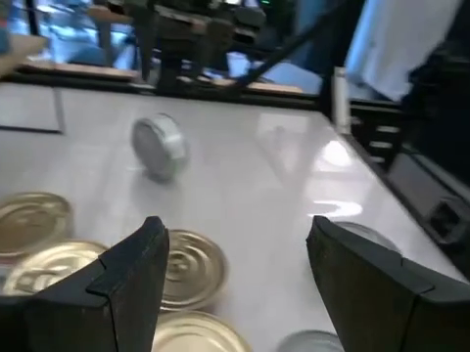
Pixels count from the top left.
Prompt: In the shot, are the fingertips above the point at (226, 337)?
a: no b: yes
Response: b

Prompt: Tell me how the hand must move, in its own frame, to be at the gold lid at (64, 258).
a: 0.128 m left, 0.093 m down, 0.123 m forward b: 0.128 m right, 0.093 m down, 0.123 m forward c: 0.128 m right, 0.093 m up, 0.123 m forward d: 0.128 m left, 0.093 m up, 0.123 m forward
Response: a

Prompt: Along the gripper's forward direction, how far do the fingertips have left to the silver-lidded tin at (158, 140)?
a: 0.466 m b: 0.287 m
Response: b

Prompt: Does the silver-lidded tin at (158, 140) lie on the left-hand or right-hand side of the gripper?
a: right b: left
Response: b

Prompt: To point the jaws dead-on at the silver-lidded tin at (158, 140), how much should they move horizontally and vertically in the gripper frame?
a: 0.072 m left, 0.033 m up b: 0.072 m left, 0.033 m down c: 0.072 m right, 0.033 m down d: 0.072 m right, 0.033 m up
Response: b

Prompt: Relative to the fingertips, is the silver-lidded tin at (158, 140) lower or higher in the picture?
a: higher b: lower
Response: a

